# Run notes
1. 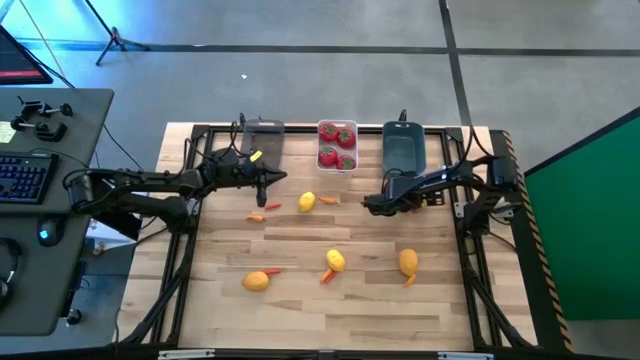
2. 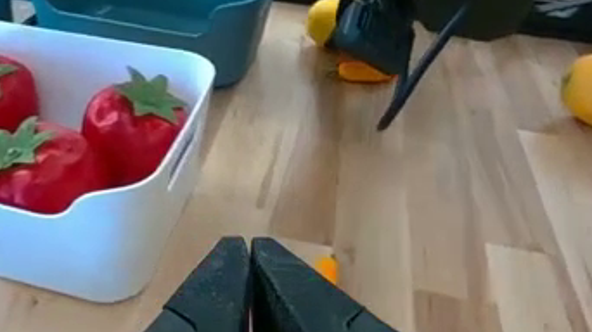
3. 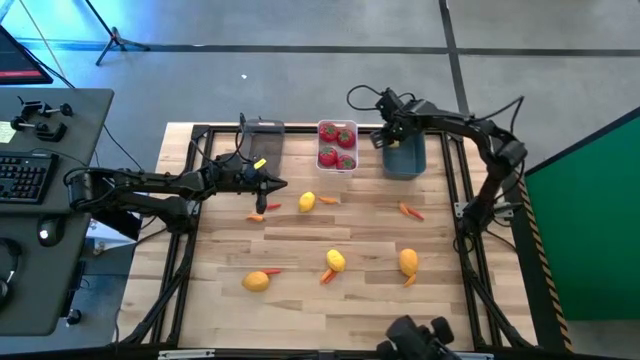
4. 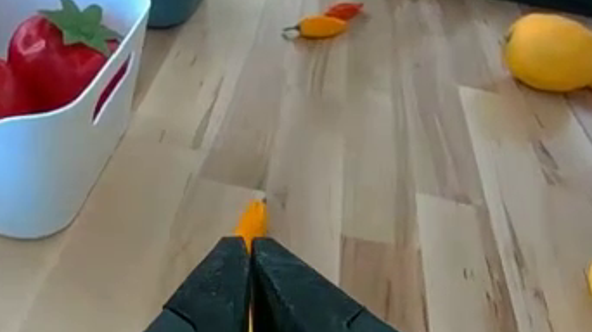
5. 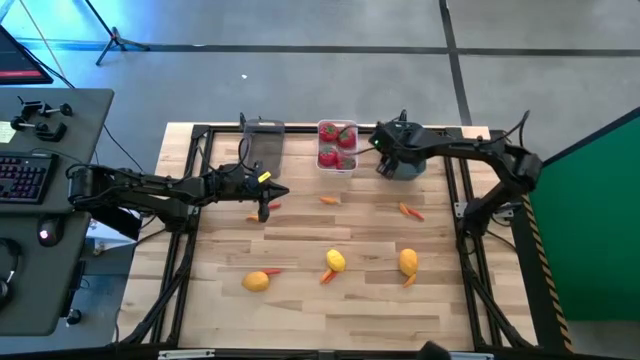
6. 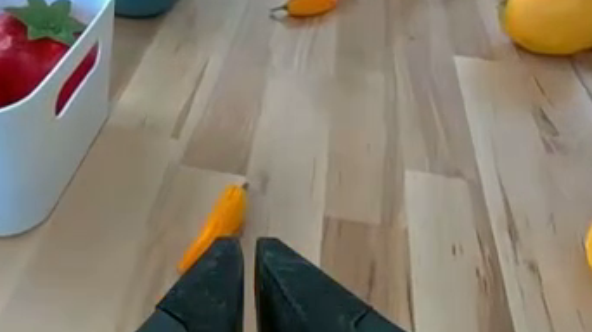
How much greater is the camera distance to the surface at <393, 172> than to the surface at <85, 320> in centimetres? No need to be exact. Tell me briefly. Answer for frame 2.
The surface at <393, 172> sits 14 cm further back.
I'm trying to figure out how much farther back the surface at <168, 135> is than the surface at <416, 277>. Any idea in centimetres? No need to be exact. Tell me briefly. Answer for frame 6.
The surface at <168, 135> sits 5 cm further back.
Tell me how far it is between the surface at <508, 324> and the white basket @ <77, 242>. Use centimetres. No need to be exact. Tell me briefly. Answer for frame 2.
About 22 cm apart.
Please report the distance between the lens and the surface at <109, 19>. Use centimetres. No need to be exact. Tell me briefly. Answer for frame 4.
The surface at <109, 19> sits about 31 cm away.
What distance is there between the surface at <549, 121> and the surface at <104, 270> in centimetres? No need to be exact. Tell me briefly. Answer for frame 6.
That's roughly 30 cm.
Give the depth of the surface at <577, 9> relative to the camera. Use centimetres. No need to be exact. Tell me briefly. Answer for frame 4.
It's 63 cm away.
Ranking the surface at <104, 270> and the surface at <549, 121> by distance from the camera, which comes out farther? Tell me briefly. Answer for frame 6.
The surface at <549, 121> is further.
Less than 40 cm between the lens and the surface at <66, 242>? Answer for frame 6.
Yep.
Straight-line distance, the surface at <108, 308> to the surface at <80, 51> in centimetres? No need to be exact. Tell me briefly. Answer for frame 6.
I get 12 cm.
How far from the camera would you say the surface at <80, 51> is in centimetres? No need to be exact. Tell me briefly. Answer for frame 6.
It's about 25 cm away.
